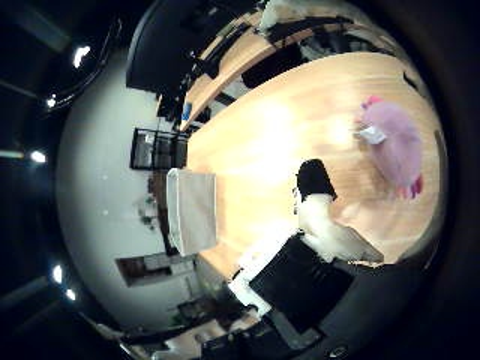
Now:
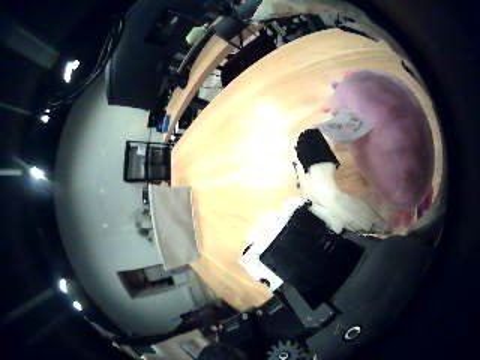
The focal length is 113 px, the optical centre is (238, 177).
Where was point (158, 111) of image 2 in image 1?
[168, 101]
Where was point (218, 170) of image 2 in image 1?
[253, 159]
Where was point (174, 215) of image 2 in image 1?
[198, 201]
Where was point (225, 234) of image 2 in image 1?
[255, 219]
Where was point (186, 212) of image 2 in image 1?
[210, 199]
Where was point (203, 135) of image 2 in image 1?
[235, 126]
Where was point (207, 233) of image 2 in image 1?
[232, 219]
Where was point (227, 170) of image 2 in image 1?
[264, 159]
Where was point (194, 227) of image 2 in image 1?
[215, 214]
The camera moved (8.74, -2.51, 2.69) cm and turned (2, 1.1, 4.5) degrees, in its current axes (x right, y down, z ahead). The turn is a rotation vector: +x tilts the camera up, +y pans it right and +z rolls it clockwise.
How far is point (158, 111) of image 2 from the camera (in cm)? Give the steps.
Same point in image 1: (168, 101)
Lens distortion: too large to triangulate
Depth ≈ 173.4 cm
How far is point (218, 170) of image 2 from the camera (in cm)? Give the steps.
Same point in image 1: (253, 159)
Lens distortion: small
Corrected for the turn = (253, 159) rotated by (-2, -1.1, -4.5) degrees = (249, 162)
Shift in x = 249 - 218 = 31 px
Pixels from centre = 249 - 238 = 11 px
Depth = (focal length × move right - pixels from centre × move ahead) / shift = (113 × 8.74 - 11 × 2.69) / 31 = (987.62 - 29.59) / 31 = 958.03 / 31 = 30.9 cm
